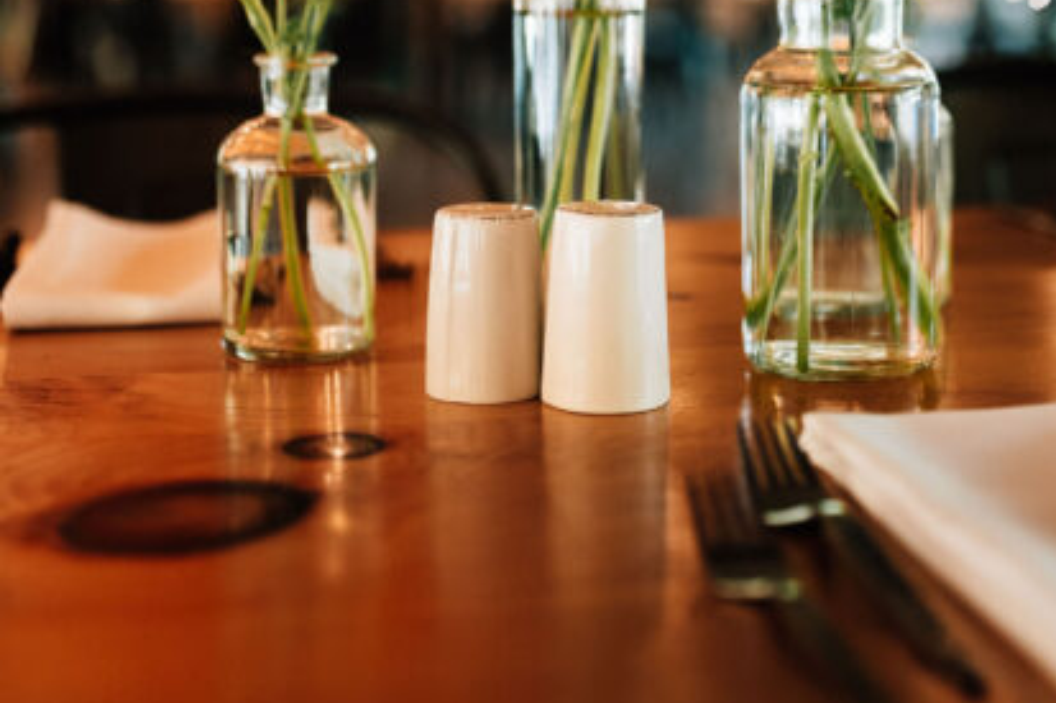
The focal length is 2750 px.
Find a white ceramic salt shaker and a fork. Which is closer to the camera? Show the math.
White ceramic salt shaker: pixel (607, 310), depth: about 91.4 cm
Fork: pixel (852, 543), depth: about 76.2 cm
Compare the depths: 76.2 < 91.4
Closer to the camera: fork
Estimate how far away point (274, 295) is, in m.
0.99
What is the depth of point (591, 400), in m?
0.92
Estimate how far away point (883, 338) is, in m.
0.96
